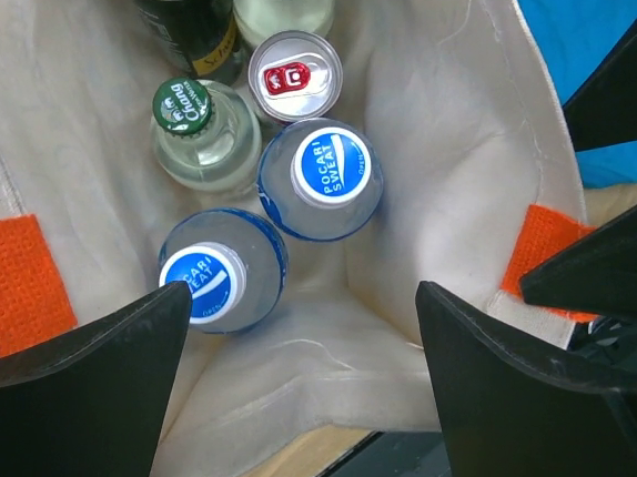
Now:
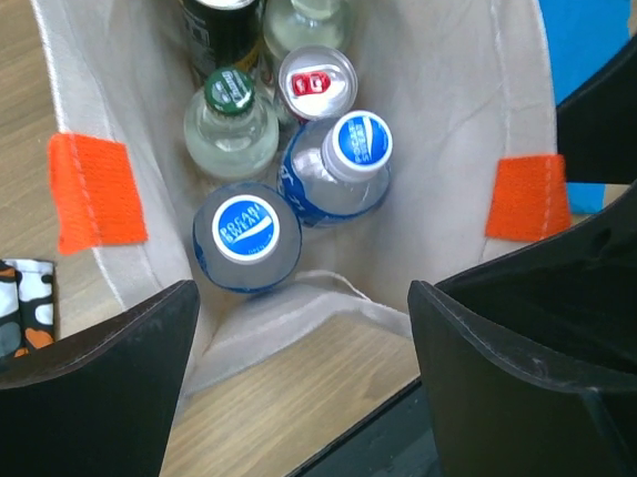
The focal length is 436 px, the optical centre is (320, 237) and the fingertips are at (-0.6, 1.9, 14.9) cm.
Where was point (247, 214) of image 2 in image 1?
[197, 270]
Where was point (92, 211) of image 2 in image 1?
out of view
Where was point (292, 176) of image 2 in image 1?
[267, 196]
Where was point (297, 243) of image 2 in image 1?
[276, 276]
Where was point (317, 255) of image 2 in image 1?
[316, 262]
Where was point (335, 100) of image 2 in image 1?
[318, 95]
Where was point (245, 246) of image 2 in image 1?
[199, 307]
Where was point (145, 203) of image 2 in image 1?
[74, 276]
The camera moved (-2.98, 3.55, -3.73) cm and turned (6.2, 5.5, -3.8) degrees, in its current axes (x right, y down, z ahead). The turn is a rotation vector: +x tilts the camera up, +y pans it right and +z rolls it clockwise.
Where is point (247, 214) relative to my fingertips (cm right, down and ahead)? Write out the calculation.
In image 1: (197, 270)
Lens distortion: small
Without the rotation = (197, 270) rotated by (-6.2, -5.5, 3.8) degrees = (145, 310)
Parallax in x = 145 - 247 = -102 px
Pixels from centre = 145 - 320 = -175 px
Depth = (focal length · move right - pixels from centre · move ahead) / parallax = (436 · (-2.98) - (-175) · (-3.73)) / (-102) = (-1299.28 - 652.75) / (-102) = -1952.03 / (-102) = 19.1 cm
Right of the camera = (x - centre x) · depth / focal length = (247 - 320) · 19.1 / 436 = -3.2 cm
Down from the camera = (y - centre y) · depth / focal length = (214 - 237) · 19.1 / 436 = -1.0 cm
From the fingertips = (right, down, depth) - fingertips = (-3.2, -1.0, 19.1) - (-0.6, 1.9, 14.9) = (-2.6, -2.9, 4.2) cm
Between the fingers? no
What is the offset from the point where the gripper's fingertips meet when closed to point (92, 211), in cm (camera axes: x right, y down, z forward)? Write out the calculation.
In image 1: out of view, so can't triangulate
Estimated depth ≈ 14.3 cm
Right of the camera = (x - centre x) · depth / focal length = (92 - 320) · 14.3 / 436 = -7.5 cm
Down from the camera = (y - centre y) · depth / focal length = (211 - 237) · 14.3 / 436 = -0.9 cm
From the fingertips = (right, down, depth) - fingertips = (-7.5, -0.9, 14.3) - (-0.6, 1.9, 14.9) = (-6.9, -2.8, -0.6) cm
Between the fingers? no
